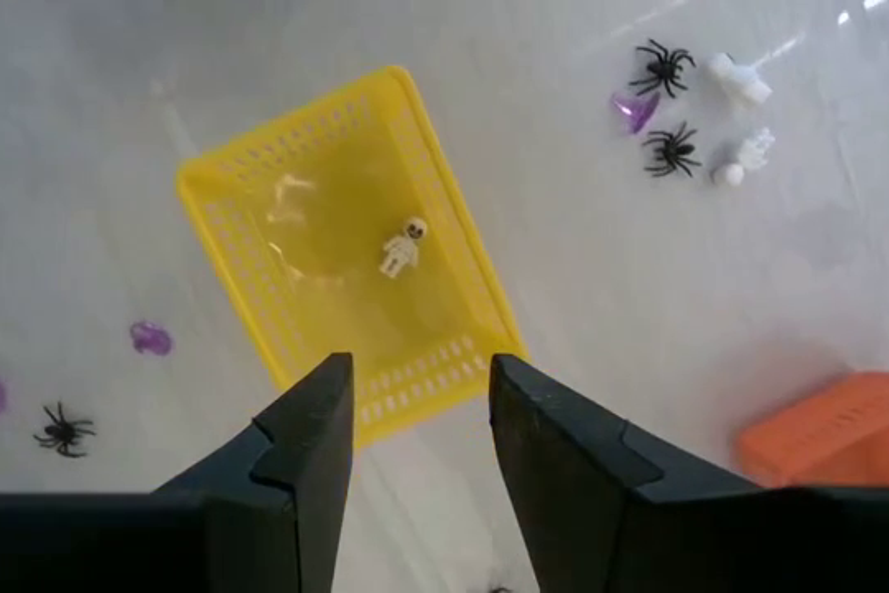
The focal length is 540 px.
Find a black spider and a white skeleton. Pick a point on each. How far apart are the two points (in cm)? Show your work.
Black spider: at (667, 68), depth ≈ 28.7 cm
White skeleton: at (404, 249), depth ≈ 28.6 cm
Gap in the image plane ≈ 17.3 cm
Depth gap = 28.7 − 28.6 = 0.1 cm
Distance = √(gap in the image plane² + depth gap²) = √(17.3² + 0.1²) = 17.3 cm
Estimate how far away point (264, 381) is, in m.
0.31
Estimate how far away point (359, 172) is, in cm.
28.3
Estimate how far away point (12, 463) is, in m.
0.31
